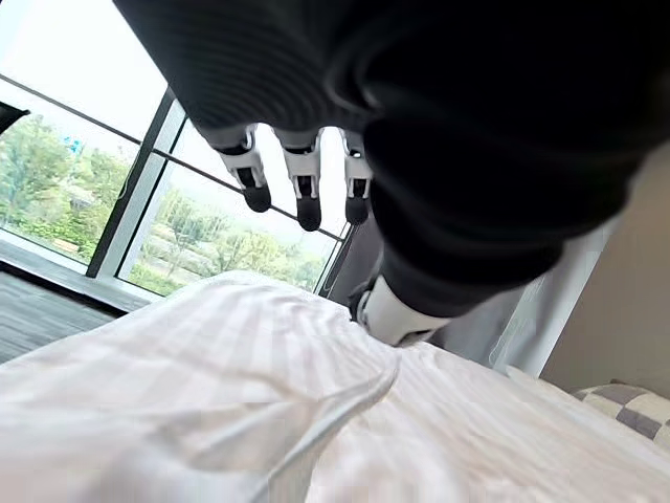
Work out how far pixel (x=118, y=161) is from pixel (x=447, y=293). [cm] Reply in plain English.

The direct distance between pixel (x=118, y=161) and pixel (x=447, y=293) works out to 230.2 centimeters.

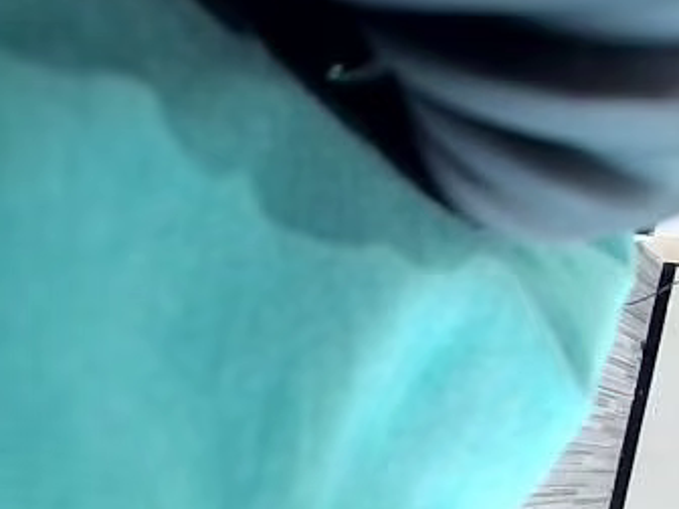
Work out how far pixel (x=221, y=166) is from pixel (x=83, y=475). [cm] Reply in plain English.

The direct distance between pixel (x=221, y=166) and pixel (x=83, y=475) works out to 3.4 centimeters.

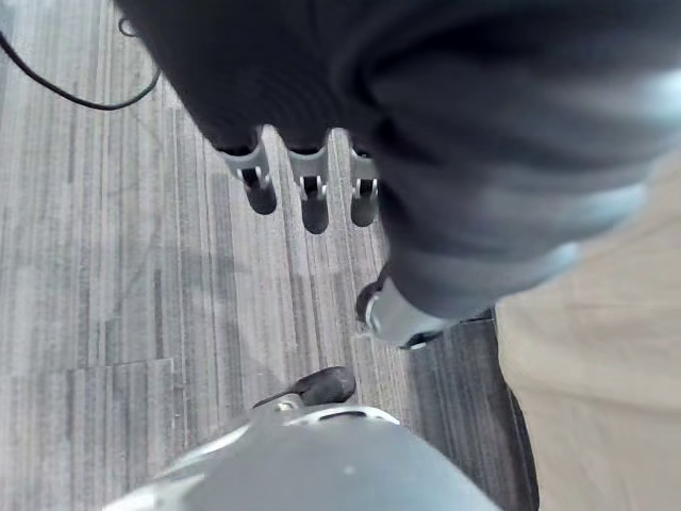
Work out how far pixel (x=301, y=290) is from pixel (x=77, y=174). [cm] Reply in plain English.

The direct distance between pixel (x=301, y=290) and pixel (x=77, y=174) works out to 42.0 centimeters.

